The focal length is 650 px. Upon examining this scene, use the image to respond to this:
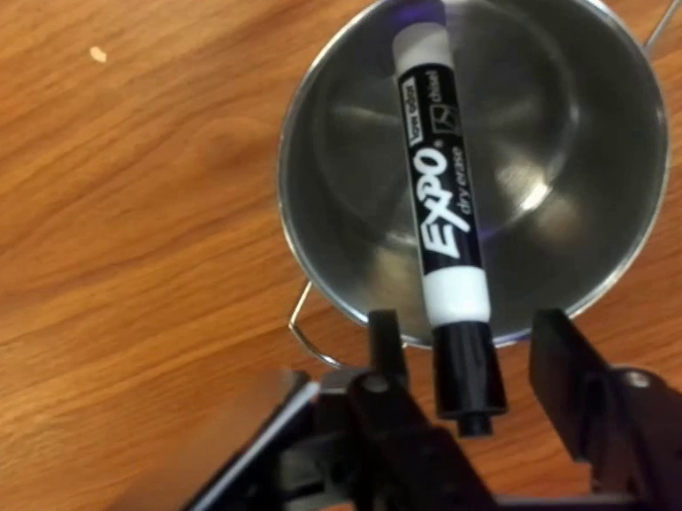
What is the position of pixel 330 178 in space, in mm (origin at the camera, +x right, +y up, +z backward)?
(-3, 26, -218)

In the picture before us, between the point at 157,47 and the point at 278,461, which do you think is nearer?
the point at 278,461

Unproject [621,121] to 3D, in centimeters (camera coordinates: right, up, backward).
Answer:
(7.4, 3.5, -17.1)

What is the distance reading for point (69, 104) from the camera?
223 mm

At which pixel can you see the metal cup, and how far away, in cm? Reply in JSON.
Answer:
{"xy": [548, 93], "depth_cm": 20.8}

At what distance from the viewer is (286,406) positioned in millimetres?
116

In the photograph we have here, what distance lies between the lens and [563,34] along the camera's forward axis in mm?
188

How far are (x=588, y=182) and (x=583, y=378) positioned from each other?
0.269 feet

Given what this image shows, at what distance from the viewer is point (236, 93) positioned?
0.217 metres

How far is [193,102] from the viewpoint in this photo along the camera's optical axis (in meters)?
0.219

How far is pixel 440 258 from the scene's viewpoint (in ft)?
0.531

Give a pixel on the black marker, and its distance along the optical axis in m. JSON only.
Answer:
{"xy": [447, 171], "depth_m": 0.169}

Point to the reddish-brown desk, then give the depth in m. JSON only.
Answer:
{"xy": [62, 180], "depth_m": 0.233}

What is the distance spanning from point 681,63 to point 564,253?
7.4 centimetres

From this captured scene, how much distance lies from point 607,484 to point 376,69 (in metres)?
0.139

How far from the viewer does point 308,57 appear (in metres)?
0.211

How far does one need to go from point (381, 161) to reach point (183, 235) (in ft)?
0.252

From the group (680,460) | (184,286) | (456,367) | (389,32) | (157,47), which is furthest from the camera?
(184,286)

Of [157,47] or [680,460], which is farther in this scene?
[157,47]

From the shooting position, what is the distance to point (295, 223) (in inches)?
6.65
